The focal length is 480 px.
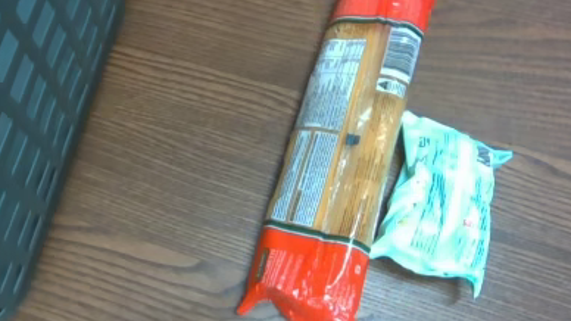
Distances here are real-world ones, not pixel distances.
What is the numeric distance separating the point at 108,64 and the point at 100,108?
43 mm

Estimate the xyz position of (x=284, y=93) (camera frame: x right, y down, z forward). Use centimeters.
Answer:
(-0.2, -5.6, 41.3)

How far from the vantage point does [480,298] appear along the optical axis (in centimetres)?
36.5

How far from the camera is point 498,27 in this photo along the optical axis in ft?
1.475

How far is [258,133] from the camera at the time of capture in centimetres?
39.9

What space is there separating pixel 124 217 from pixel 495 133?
1.005ft

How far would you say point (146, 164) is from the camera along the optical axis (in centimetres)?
38.4

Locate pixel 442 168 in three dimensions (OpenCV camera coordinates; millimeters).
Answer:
(113, 7, 368)

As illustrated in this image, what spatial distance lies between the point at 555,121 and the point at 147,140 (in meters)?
0.333

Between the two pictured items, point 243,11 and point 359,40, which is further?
point 243,11

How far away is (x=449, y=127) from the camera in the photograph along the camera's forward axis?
0.412m

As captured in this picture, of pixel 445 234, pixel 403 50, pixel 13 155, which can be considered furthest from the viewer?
pixel 403 50

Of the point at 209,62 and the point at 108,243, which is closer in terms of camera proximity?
the point at 108,243

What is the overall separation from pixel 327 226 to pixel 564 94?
0.787ft

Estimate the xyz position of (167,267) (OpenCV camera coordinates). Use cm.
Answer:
(-9.1, 8.2, 35.6)

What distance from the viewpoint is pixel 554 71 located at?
43.7cm

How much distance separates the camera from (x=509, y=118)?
1.373 feet

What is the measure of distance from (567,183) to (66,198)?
0.397 meters

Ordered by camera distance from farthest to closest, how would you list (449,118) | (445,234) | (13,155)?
(449,118), (445,234), (13,155)

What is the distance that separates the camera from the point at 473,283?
34.3cm

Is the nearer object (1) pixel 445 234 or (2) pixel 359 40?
(1) pixel 445 234

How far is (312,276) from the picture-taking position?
1.067ft

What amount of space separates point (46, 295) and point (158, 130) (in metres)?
0.159
